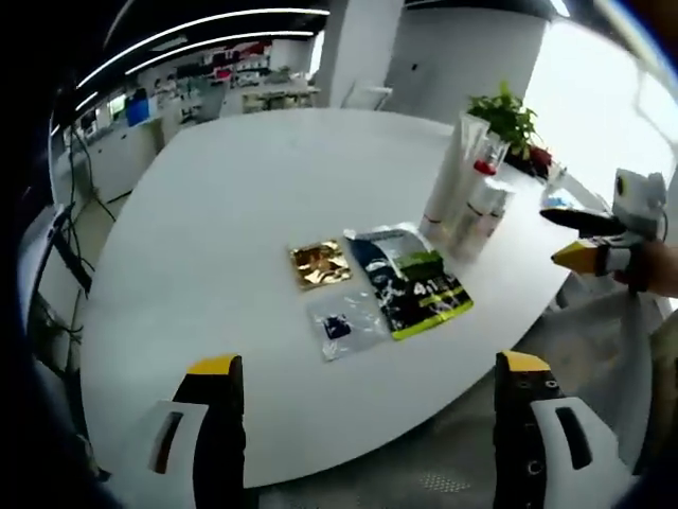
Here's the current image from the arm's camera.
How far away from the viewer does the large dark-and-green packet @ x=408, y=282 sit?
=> 256 millimeters
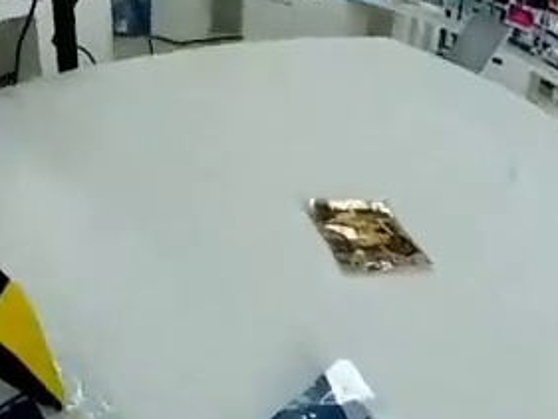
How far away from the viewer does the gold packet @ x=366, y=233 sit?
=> 254 millimeters
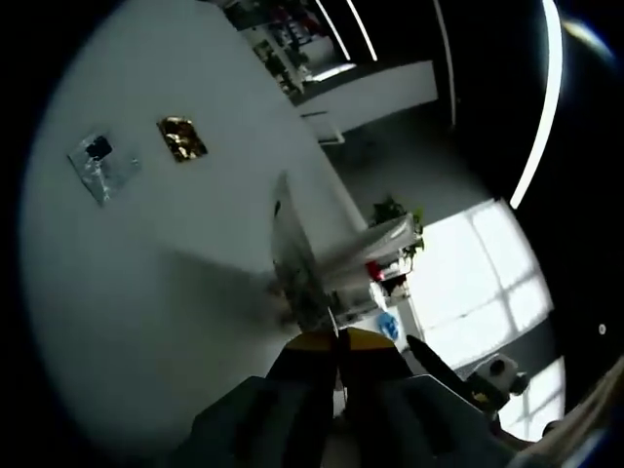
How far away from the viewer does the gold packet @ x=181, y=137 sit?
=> 169 millimeters
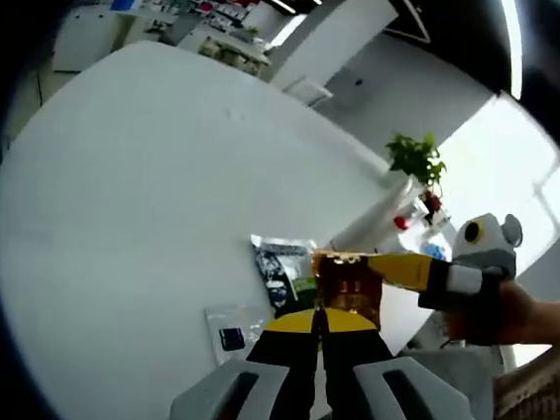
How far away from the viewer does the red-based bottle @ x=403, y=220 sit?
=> 272 millimeters
